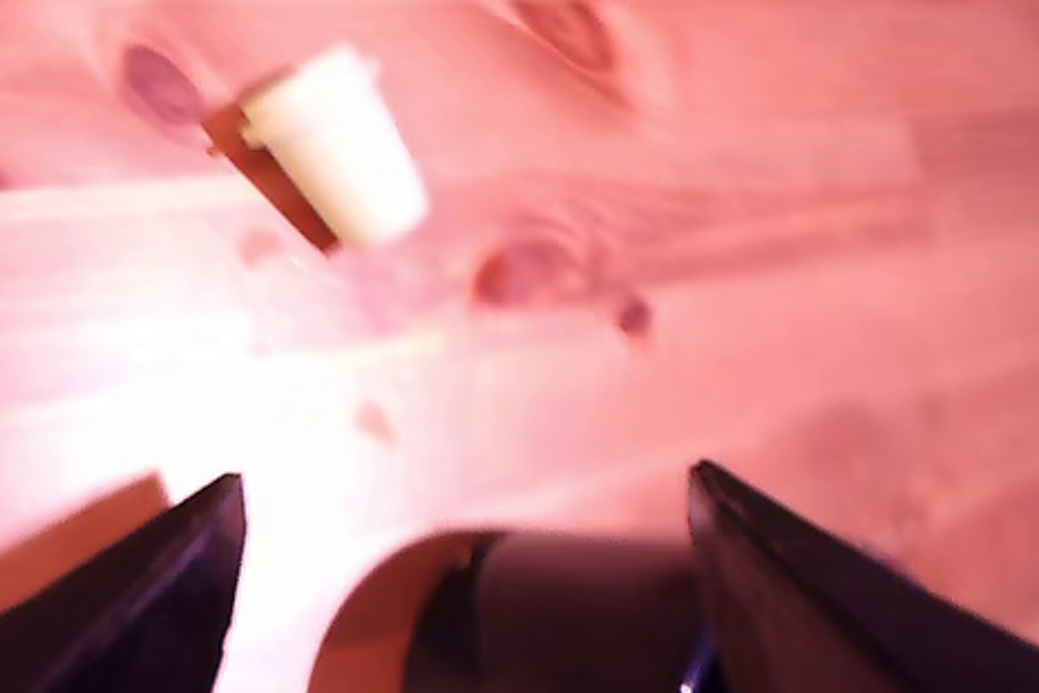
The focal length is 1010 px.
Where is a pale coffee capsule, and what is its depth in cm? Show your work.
Position in the image: (336, 141)
Edge pixels: (295, 72), (380, 242)
Span in the image = √((380 - 295)² + (242 - 72)²) = 190 px
Physical span ≈ 4.5 cm
Depth = focal length · physical span / span in the image = 1010 · 4.5 / 190 = 23.9 cm
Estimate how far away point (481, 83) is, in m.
0.290
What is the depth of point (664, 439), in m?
0.298
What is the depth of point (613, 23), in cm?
32.0
